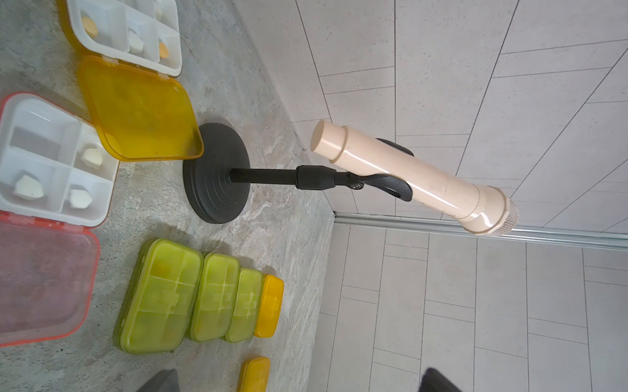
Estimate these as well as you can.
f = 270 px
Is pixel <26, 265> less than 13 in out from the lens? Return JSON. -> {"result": true}
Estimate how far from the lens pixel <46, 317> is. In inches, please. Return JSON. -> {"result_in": 6.5}
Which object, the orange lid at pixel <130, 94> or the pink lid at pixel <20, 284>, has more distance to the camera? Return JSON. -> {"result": "orange lid"}
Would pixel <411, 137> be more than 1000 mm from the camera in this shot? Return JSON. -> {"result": false}
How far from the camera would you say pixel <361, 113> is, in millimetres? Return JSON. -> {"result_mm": 521}
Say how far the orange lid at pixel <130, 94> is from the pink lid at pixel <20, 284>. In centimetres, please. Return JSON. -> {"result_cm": 14.2}
